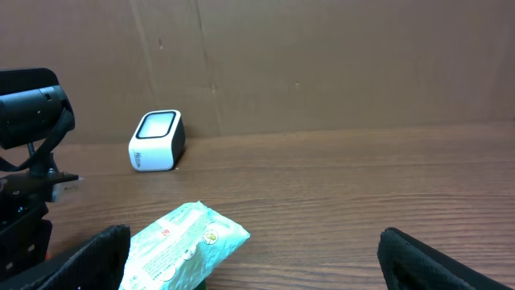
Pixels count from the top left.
What is the distance that the fingertips are from the green wipes packet?
1) 24.9 centimeters 2) 11.9 centimeters 3) 17.2 centimeters 4) 36.0 centimeters

2

